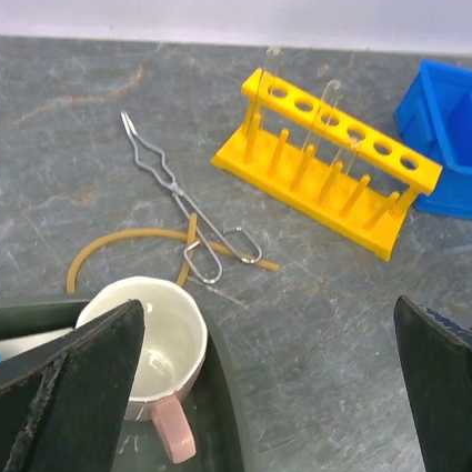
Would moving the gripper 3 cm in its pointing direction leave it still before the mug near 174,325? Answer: Yes.
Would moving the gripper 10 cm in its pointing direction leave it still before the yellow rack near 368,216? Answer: Yes.
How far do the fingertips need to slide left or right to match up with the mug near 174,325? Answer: Left: 6.7 cm.
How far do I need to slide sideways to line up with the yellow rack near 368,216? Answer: Right: 11.3 cm.
